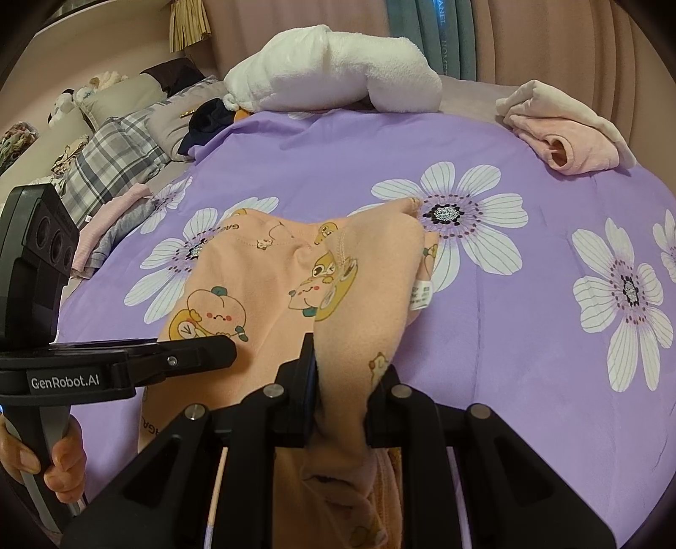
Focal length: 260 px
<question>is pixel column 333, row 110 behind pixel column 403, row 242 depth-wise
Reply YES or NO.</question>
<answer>YES</answer>
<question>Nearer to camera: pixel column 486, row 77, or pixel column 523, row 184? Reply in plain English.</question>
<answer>Weighing pixel column 486, row 77 against pixel column 523, row 184 for camera distance, the nearer is pixel column 523, row 184.</answer>
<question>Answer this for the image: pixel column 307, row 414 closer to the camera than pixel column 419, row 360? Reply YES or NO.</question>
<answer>YES</answer>
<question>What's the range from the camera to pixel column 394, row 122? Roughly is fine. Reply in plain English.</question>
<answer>The depth of pixel column 394, row 122 is 412 mm.</answer>
